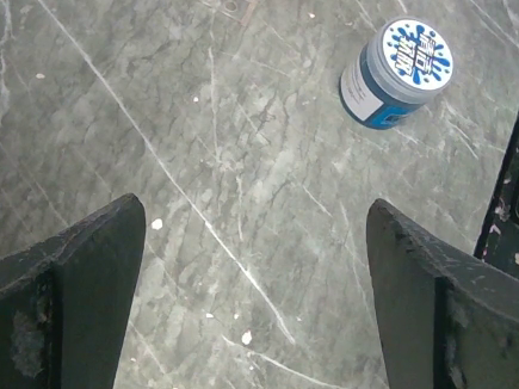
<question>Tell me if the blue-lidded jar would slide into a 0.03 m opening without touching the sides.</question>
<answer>no</answer>
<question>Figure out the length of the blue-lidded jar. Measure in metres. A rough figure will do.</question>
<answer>0.09</answer>
